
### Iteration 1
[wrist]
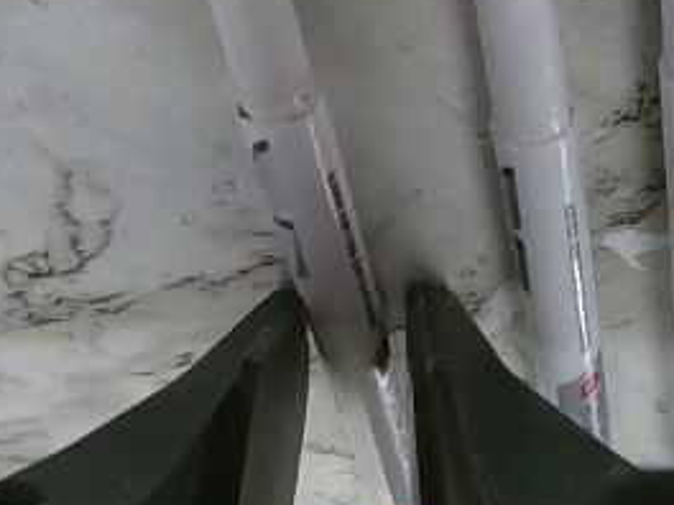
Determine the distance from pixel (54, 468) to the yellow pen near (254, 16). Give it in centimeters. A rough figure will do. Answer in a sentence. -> The vector from pixel (54, 468) to the yellow pen near (254, 16) has a length of 5 centimeters.

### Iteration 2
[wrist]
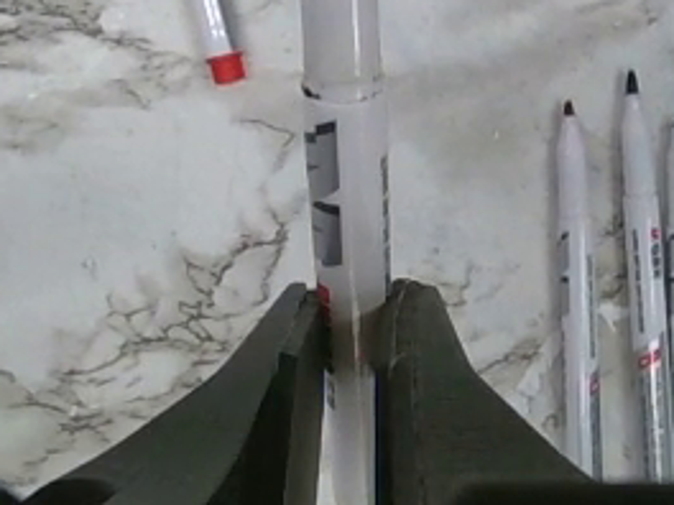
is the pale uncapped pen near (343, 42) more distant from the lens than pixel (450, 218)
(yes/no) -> No.
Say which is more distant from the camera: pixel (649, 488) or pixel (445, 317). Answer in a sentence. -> Seen from the camera, of pixel (649, 488) and pixel (445, 317) the further one is pixel (445, 317).
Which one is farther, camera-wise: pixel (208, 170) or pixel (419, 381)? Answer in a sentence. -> In terms of distance to the camera, between pixel (208, 170) and pixel (419, 381) the larger belongs to pixel (208, 170).
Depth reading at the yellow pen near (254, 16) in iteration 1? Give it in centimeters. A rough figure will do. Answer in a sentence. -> From where the picture was taken, the yellow pen near (254, 16) in iteration 1 is about 10 centimeters away.

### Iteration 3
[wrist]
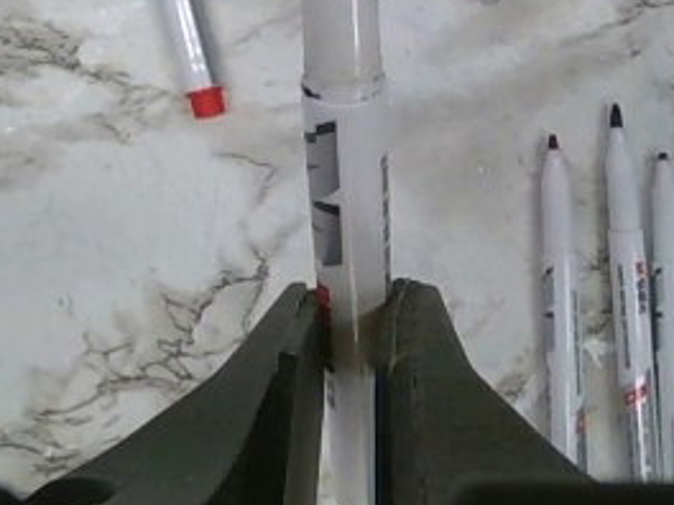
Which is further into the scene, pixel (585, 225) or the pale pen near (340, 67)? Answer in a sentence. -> As for pixel (585, 225) and the pale pen near (340, 67), the farther away is pixel (585, 225).
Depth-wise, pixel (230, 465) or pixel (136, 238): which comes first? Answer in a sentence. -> Of pixel (230, 465) and pixel (136, 238), nearest the camera position is pixel (230, 465).
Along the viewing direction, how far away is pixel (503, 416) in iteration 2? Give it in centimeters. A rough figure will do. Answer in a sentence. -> From the look of it, pixel (503, 416) in iteration 2 is 9 centimeters from the camera.
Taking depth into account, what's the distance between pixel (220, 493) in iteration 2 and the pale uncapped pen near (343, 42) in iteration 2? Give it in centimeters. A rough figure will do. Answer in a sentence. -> The estimated distance from the pale uncapped pen near (343, 42) in iteration 2 to pixel (220, 493) in iteration 2 is 6 centimeters.
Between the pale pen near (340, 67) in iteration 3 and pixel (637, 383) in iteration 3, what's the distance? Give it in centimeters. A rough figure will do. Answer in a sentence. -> The distance of the pale pen near (340, 67) in iteration 3 from pixel (637, 383) in iteration 3 is about 20 centimeters.
